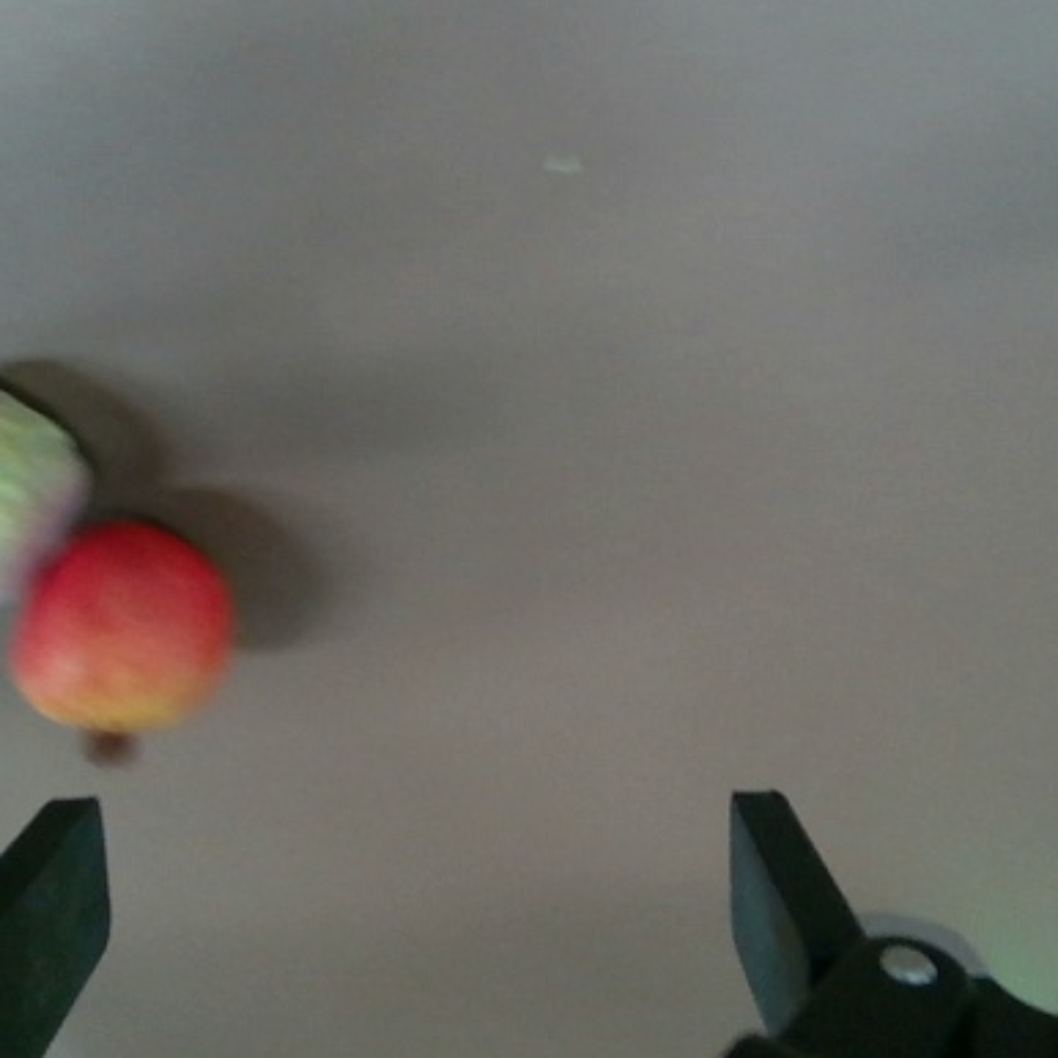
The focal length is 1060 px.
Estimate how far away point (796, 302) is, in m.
0.350
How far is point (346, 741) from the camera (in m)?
0.457
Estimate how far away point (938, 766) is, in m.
0.436
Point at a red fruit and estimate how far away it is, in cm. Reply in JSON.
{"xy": [119, 656], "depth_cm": 36.1}
